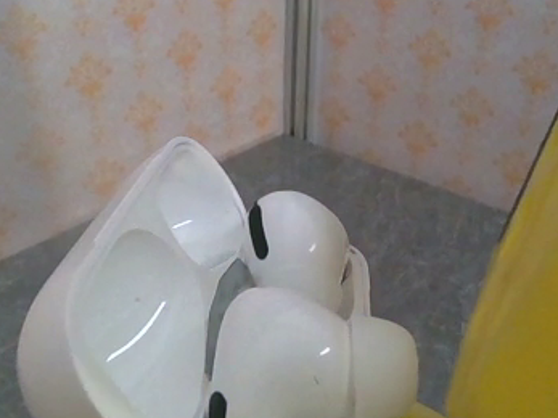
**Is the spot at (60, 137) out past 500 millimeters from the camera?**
Yes.

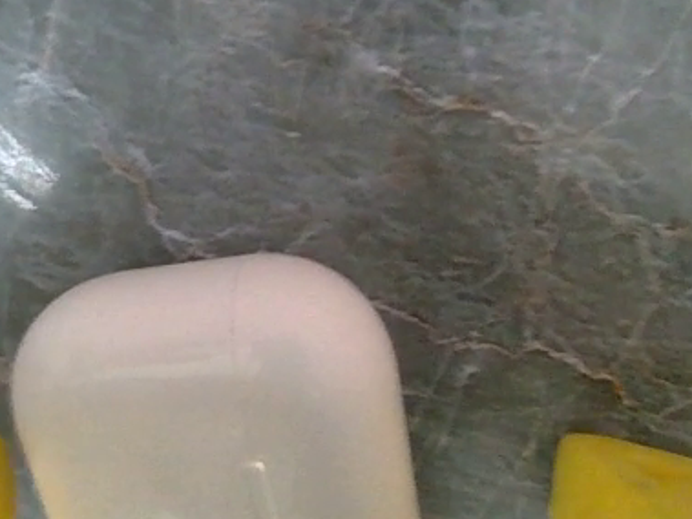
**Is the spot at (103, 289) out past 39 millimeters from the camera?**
Yes.

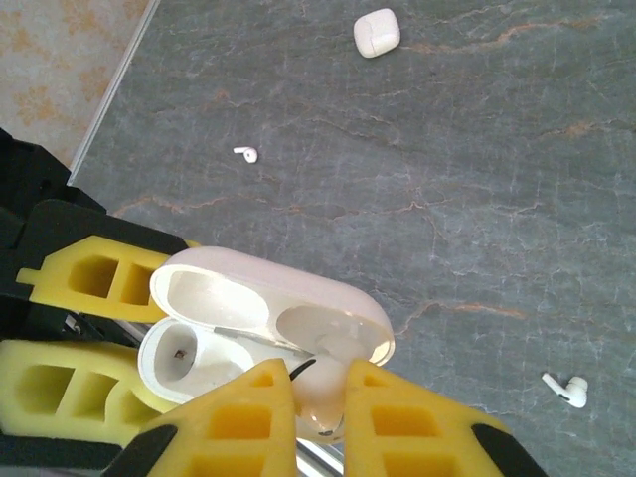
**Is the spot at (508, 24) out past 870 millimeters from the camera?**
No.

